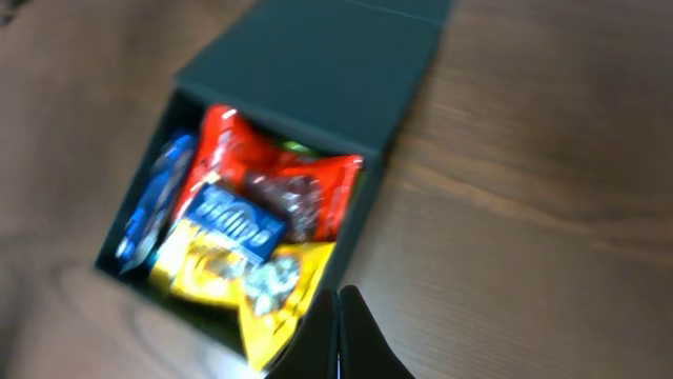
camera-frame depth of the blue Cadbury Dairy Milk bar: 27.2 centimetres
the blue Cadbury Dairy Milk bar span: 7.8 centimetres
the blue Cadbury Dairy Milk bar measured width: 3.9 centimetres
